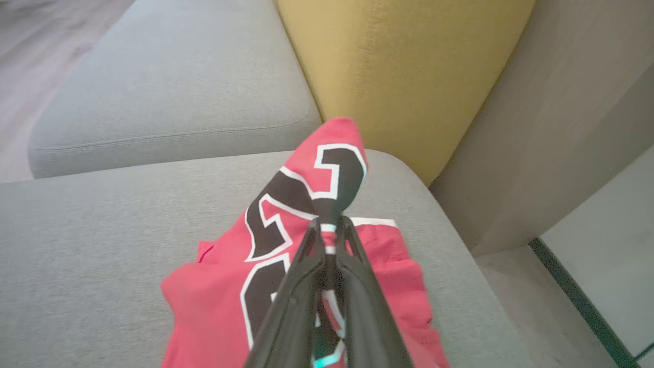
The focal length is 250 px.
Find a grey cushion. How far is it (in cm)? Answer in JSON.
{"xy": [187, 90], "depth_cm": 48.9}
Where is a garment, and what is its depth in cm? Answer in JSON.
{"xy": [273, 221], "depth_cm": 12.1}
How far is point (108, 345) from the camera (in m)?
0.197
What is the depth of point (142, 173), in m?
0.340
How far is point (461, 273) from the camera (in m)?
0.287
